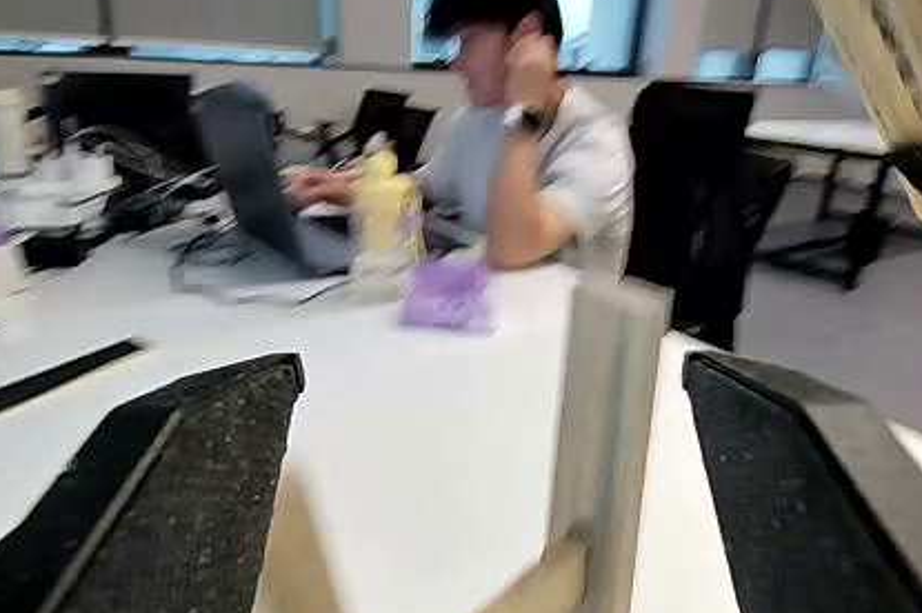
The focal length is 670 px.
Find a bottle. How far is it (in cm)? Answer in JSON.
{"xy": [385, 194], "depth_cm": 82.6}
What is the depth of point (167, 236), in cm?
107.4
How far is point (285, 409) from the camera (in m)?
0.10
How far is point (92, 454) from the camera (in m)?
0.07
